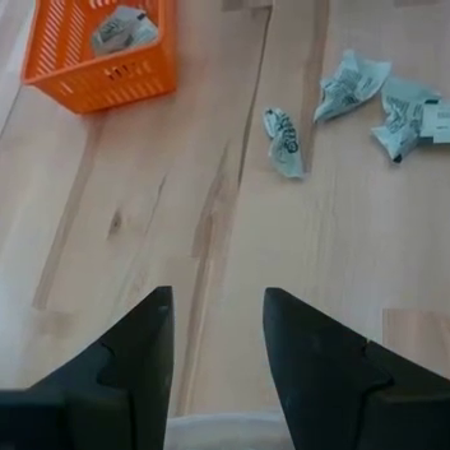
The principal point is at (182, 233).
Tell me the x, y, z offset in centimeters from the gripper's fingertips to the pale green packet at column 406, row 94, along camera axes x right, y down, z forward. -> (12.8, -10.4, 14.2)
